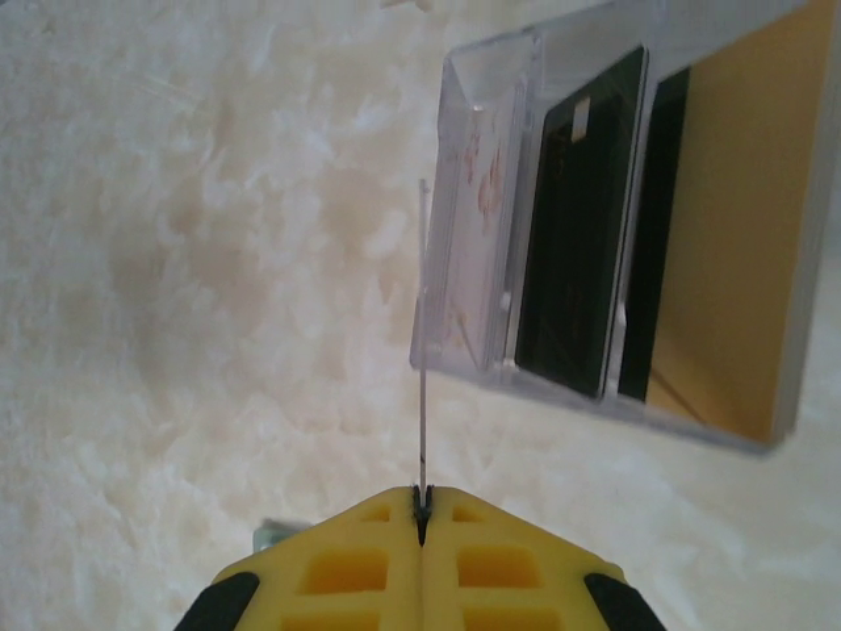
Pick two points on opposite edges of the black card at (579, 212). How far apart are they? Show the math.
Real size ≈ 8.2 cm
Opposite edges: (557, 383), (597, 78)
Apparent size = √((597 - 557)² + (383 - 78)²) = 308 px
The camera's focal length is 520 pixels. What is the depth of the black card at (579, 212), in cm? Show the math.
Distance = focal length · real size / apparent size = 520 · 8.2 / 308 = 13.8 cm
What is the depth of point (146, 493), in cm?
32.9
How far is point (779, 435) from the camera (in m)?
0.097
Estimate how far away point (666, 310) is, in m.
0.122
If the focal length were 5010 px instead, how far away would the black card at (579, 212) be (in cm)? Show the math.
Distance = focal length · real size / apparent size = 5010 · 8.2 / 308 = 133.4 cm
